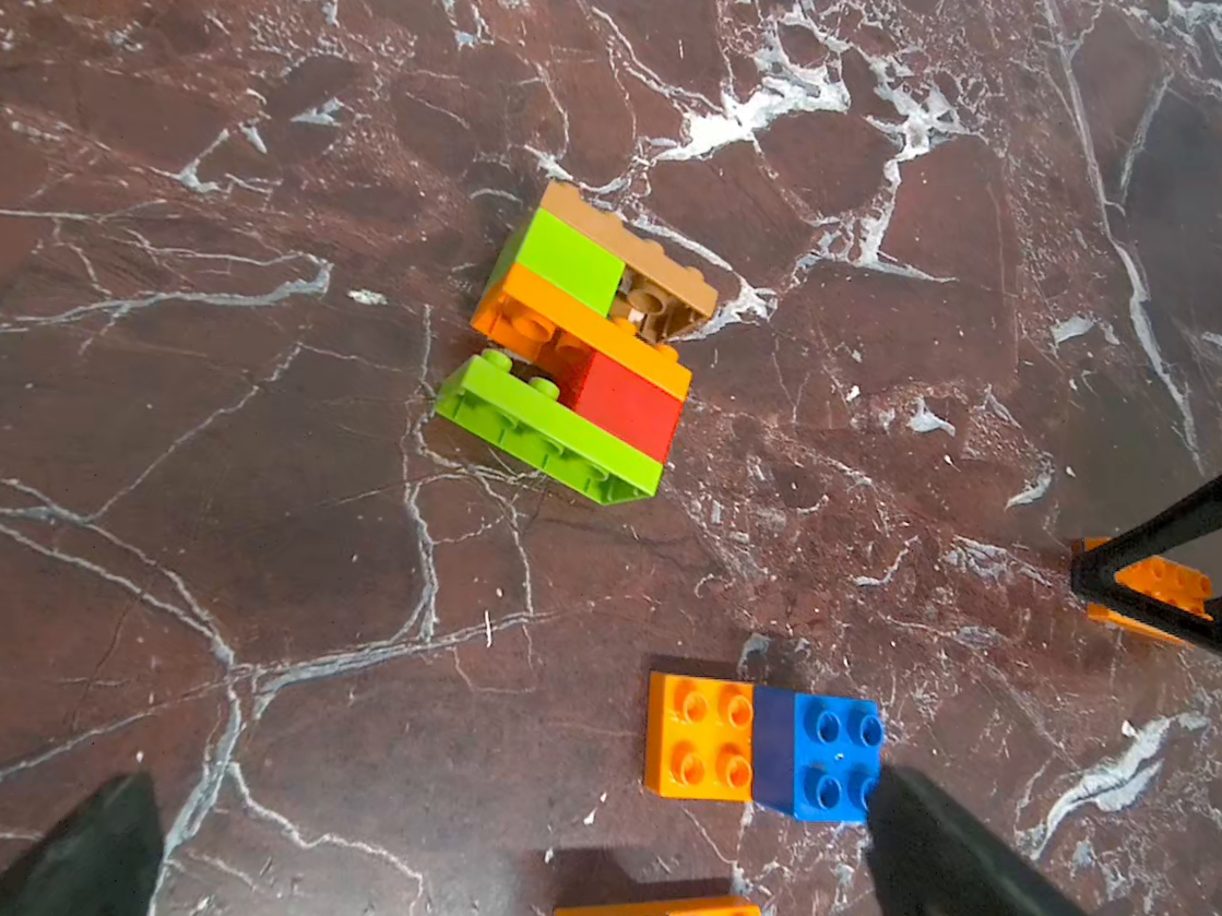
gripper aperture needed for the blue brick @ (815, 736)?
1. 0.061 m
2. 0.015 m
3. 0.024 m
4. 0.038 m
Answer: 4.
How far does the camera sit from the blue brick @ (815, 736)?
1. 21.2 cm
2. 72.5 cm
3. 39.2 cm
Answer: 1.
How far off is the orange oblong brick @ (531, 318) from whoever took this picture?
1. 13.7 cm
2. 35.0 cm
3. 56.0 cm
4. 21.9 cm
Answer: 4.
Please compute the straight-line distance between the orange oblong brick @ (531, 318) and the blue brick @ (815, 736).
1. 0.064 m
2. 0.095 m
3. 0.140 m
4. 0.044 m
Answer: 3.
